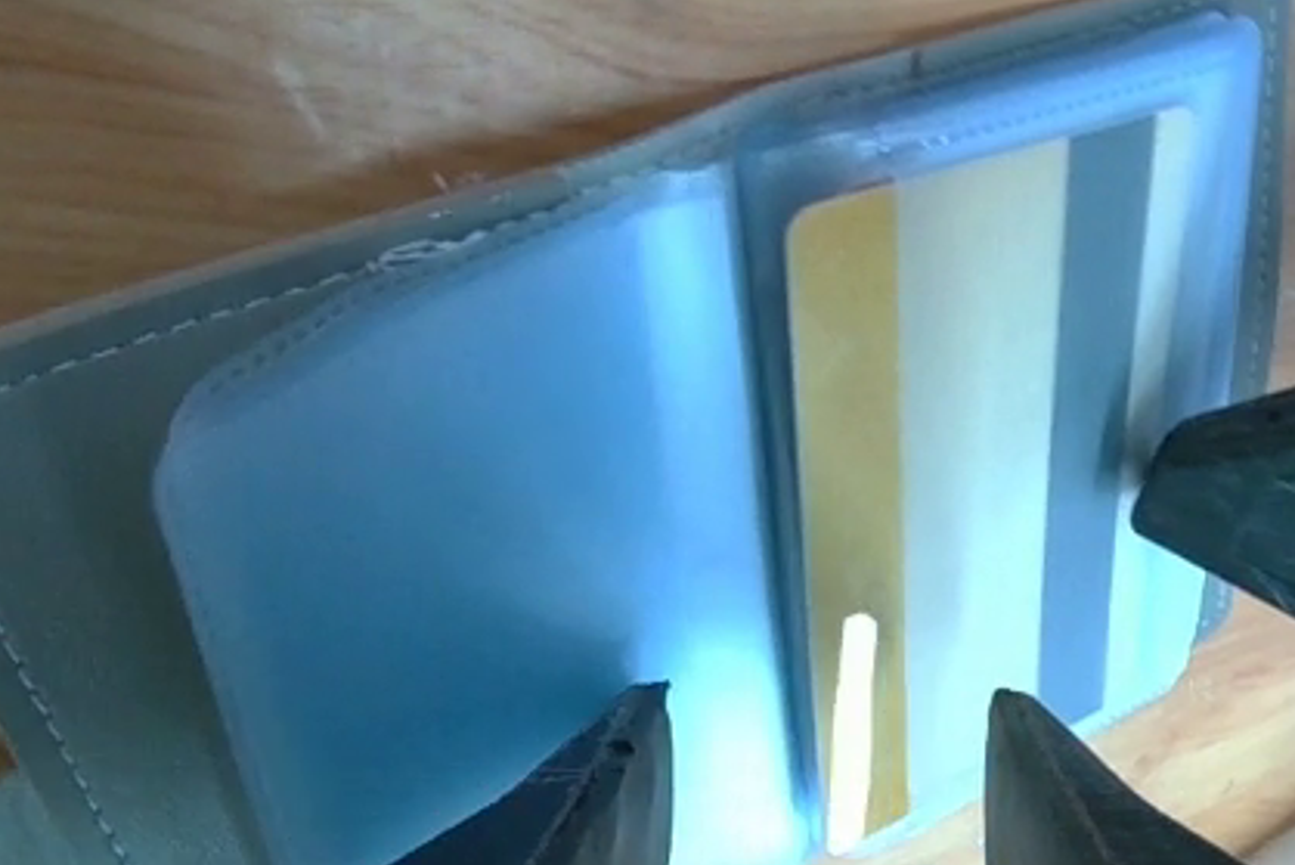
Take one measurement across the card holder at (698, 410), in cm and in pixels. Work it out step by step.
Real size ≈ 16.1 cm
Opposite edges: (7, 735), (1269, 331)
Apparent size = √((1269 − 7)² + (735 − 331)²) = 1325 px
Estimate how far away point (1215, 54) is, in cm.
14.8
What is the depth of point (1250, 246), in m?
0.18
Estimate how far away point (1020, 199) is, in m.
0.14
